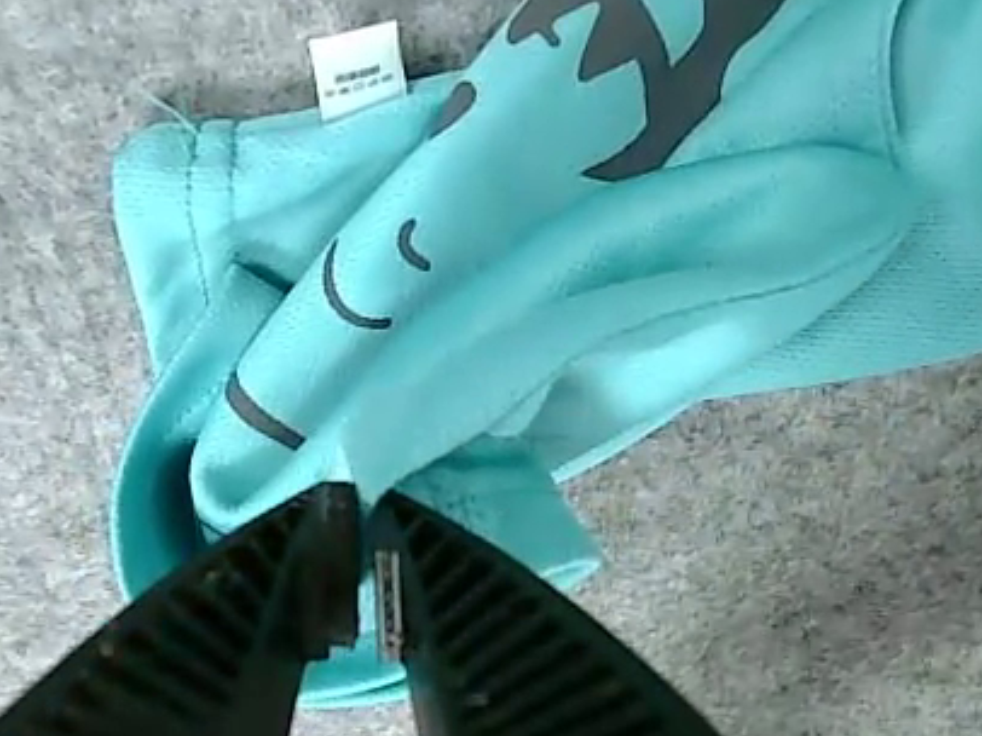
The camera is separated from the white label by 18.1 cm.
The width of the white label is 1.5 cm.
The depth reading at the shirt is 16.8 cm.
